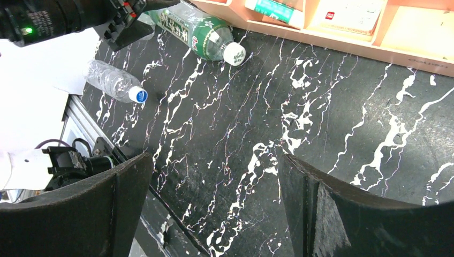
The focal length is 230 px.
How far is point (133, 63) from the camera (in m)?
0.54
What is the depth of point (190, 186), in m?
0.43
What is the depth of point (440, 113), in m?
0.24
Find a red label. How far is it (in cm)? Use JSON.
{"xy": [330, 14], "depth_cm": 26.0}
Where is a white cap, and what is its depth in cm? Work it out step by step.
Pixel: (234, 55)
Endpoints: (229, 63), (239, 45)
Span in pixels = √((239 - 229)² + (63 - 45)²) = 21 px
Real span ≈ 3.0 cm
Depth = focal length × real span / span in pixels = 230 × 3.0 / 21 = 32.9 cm
